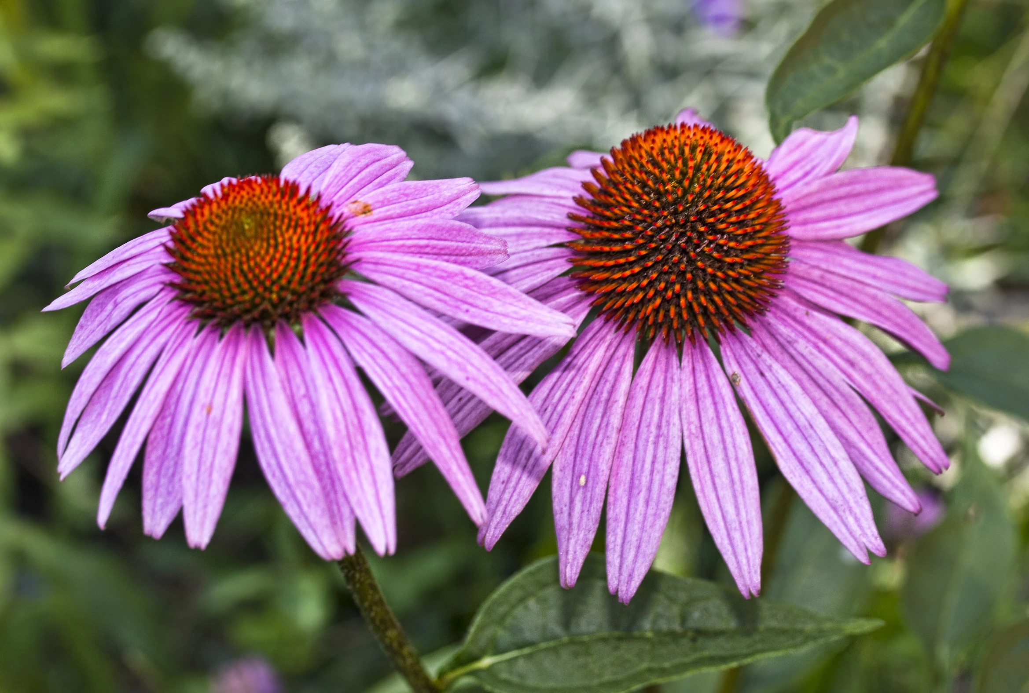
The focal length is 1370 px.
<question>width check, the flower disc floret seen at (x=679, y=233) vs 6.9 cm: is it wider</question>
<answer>No</answer>
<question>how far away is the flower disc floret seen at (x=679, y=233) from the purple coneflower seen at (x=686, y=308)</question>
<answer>Somewhere around 1.2 cm.</answer>
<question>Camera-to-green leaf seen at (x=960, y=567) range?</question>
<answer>Depth: 26.6 cm.</answer>
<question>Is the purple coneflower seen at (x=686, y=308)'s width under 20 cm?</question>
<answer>Yes</answer>
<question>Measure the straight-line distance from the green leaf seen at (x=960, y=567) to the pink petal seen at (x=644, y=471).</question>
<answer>Just about 10.1 cm.</answer>
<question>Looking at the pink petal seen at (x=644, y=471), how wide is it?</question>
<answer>It measures about 0.9 cm.</answer>
